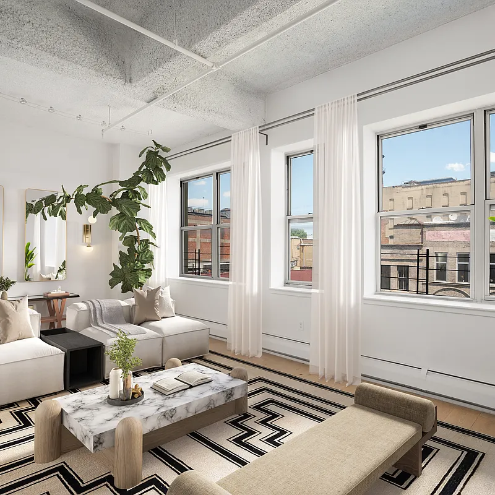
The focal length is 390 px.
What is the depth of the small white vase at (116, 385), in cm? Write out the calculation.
Edge pixels: (116, 367), (115, 399)
Real size ≈ 20.0 cm
Apparent size = √((116 − 115)² + (399 − 367)²) = 32 px
Distance from the camera = focal length × real size / apparent size = 390 × 20.0 / 32 = 243.8 cm
